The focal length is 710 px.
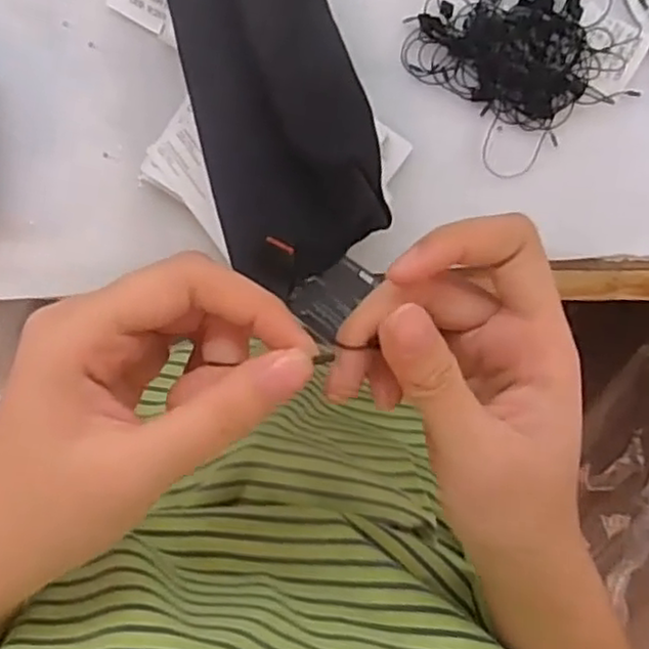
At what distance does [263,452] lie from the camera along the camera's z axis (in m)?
0.339

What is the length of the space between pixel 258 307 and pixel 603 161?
0.271m

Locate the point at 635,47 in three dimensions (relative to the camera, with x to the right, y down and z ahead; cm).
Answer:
(16.9, -15.1, 37.9)

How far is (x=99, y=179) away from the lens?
39.3 centimetres

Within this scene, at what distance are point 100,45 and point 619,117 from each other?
0.287 metres

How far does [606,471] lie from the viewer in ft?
2.266

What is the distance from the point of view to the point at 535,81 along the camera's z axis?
1.255 feet

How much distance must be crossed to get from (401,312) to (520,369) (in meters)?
0.048

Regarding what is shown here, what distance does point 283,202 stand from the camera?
11.48 inches

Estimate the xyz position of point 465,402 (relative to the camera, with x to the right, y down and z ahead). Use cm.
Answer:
(4.2, 2.3, 21.5)

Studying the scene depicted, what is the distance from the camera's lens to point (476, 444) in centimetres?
21.4

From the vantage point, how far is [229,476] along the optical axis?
1.103ft

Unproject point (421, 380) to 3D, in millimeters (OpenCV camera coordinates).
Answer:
(29, 16, 212)

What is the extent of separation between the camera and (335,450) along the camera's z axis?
36.1 cm

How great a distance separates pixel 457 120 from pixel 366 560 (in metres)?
0.233

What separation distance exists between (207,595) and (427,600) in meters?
0.093

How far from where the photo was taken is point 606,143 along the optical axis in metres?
0.392
